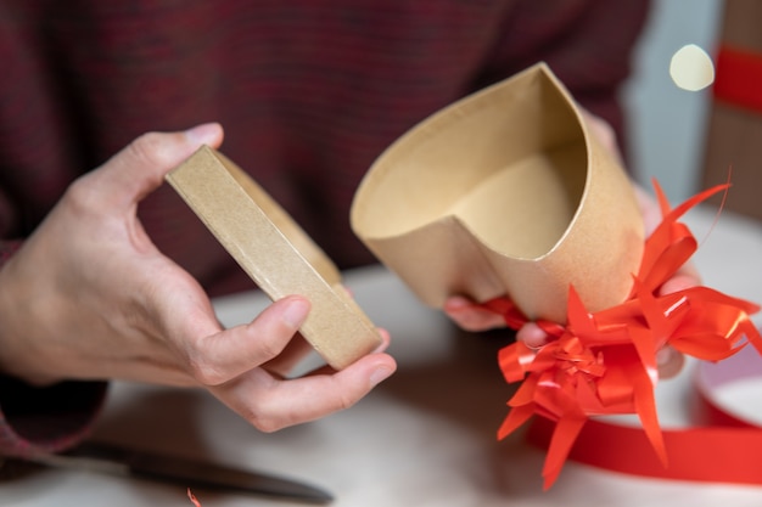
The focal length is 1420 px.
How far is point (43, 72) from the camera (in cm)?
64.4
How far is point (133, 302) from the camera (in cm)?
49.6
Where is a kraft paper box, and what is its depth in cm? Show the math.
Position in the image: (504, 202)
Edges: (360, 185), (640, 221)
Size in the image = √((640 − 360)² + (221 − 185)²) = 282 px
Actual size ≈ 11.1 cm
Distance from the camera = focal length × actual size / size in the image = 1420 × 11.1 / 282 = 55.9 cm
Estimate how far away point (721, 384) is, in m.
0.61
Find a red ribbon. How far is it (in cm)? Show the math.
Position in the image: (620, 345)
Edges: (498, 438), (727, 187)
Size in the image = √((727 − 498)² + (438 − 187)²) = 340 px
Actual size ≈ 11.8 cm
Distance from the camera = focal length × actual size / size in the image = 1420 × 11.8 / 340 = 49.3 cm
